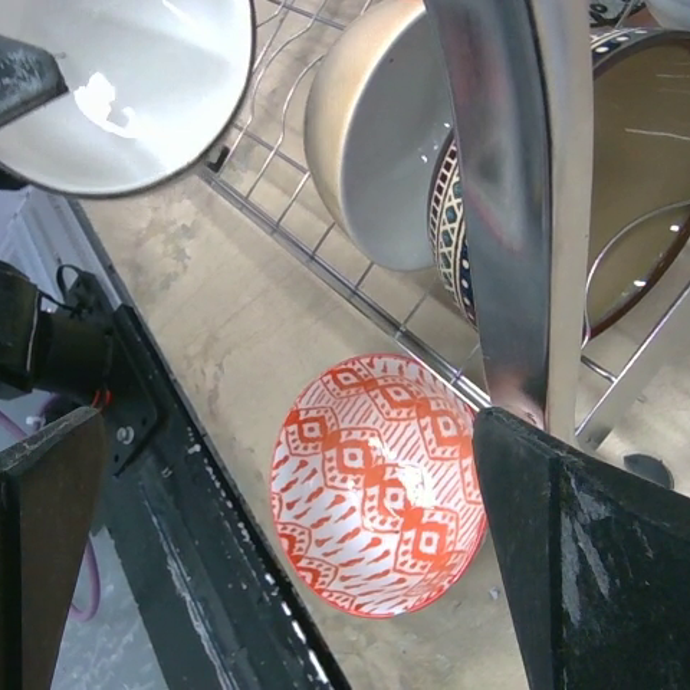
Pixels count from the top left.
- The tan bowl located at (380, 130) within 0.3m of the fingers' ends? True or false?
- true
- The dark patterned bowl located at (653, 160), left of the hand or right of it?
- right
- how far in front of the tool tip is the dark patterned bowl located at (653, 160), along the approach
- 11.3cm
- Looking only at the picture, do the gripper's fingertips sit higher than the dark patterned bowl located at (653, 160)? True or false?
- false
